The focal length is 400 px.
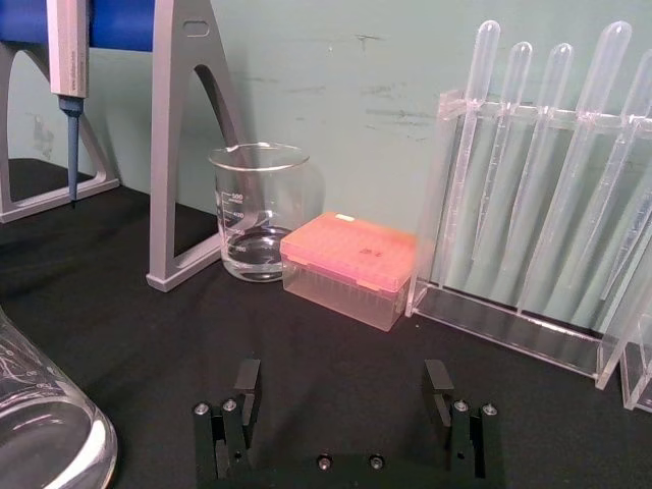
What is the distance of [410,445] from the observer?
0.794 ft

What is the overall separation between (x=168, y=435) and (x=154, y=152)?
0.226m

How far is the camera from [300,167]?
1.160 ft

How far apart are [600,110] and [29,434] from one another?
0.397 meters

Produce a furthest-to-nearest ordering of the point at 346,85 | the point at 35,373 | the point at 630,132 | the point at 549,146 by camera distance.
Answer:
the point at 346,85 → the point at 549,146 → the point at 630,132 → the point at 35,373

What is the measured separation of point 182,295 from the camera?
1.218 ft

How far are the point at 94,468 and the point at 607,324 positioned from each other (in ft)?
1.243

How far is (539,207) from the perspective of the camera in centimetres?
32.4

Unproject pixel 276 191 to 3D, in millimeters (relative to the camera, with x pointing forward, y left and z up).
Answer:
(352, 41, 47)

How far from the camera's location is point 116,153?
0.598 m

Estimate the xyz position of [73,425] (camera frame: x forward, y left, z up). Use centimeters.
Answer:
(22.5, 14.1, -10.2)

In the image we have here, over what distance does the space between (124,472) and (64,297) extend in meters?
0.203

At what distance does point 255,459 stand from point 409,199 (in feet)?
0.846

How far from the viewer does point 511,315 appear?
35.6cm

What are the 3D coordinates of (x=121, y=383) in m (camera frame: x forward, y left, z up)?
(0.279, 0.141, -0.097)

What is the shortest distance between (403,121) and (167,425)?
0.985 ft

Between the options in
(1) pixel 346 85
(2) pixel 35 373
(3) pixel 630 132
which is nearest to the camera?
(2) pixel 35 373

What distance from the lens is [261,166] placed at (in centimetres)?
41.1

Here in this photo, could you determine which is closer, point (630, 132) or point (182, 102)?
point (630, 132)

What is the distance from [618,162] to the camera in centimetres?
27.6

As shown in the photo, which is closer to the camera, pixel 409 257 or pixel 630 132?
pixel 630 132

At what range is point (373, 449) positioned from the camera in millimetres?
239
